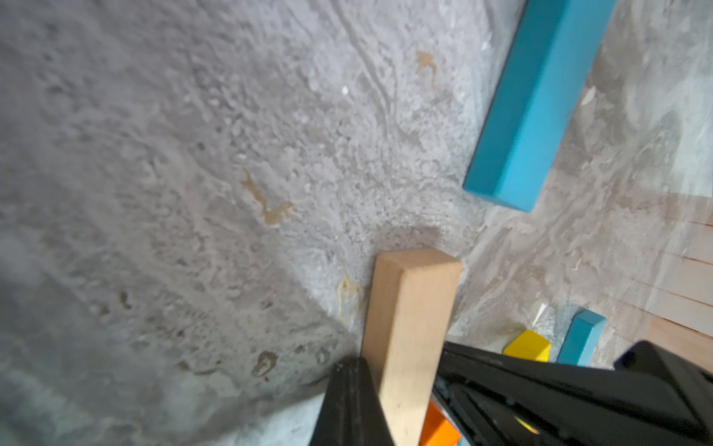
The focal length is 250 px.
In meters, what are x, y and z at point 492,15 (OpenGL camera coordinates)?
(0.047, 0.066, -0.083)

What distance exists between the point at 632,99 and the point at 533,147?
132 mm

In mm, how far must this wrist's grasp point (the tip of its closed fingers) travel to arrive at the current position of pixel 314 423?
25

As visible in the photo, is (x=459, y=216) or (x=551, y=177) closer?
(x=459, y=216)

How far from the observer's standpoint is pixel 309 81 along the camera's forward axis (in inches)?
2.40

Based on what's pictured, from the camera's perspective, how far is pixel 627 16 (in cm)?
12.3

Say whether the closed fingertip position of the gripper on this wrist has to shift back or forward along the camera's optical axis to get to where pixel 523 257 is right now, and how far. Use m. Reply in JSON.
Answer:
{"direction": "forward", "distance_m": 0.048}

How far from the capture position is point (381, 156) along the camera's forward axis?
0.253ft

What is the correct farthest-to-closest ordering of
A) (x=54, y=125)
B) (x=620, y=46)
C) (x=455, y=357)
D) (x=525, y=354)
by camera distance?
(x=525, y=354), (x=620, y=46), (x=455, y=357), (x=54, y=125)

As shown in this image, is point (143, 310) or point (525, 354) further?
point (525, 354)

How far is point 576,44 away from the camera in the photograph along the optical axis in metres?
0.085

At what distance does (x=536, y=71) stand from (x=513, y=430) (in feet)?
0.391

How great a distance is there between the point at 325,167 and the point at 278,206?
0.016 metres

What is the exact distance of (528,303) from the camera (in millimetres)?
165

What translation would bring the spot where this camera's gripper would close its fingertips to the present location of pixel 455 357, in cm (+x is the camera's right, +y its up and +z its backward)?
(4.3, 0.1, -0.6)

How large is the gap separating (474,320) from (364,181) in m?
0.105

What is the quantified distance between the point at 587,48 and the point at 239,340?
0.148 metres

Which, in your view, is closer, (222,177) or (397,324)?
(222,177)

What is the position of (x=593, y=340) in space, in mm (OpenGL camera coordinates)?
(216, -92, -220)

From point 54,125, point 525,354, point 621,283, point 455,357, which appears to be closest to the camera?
point 54,125

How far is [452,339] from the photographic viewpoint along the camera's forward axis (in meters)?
0.130

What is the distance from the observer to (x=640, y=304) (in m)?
0.360

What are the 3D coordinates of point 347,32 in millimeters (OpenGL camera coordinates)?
(-1, 46, -62)

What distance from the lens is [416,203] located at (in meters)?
0.090

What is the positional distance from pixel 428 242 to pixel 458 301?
4.3 centimetres

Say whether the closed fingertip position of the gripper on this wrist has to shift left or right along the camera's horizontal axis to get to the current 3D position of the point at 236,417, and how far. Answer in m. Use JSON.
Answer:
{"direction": "left", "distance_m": 0.036}

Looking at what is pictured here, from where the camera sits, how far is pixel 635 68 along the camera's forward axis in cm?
14.2
